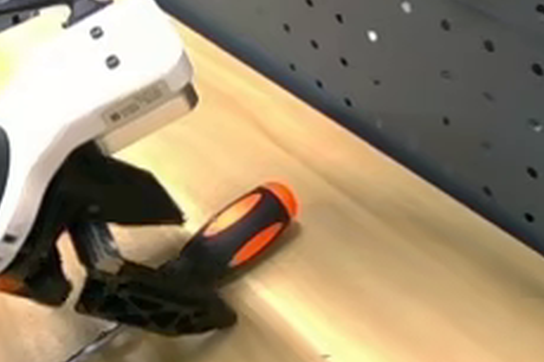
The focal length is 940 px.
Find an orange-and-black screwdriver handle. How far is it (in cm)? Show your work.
Location: (247, 230)
Opposite edges: (217, 216), (259, 258)
Span in pixels = sqrt((259 - 217)^2 + (258 - 216)^2) = 59 px
True span ≈ 2.7 cm
Distance from the camera = focal length * true span / span in pixels = 940 * 2.7 / 59 = 43.0 cm
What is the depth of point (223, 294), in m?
0.432
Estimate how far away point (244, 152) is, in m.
0.510
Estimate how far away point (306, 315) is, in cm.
41.4
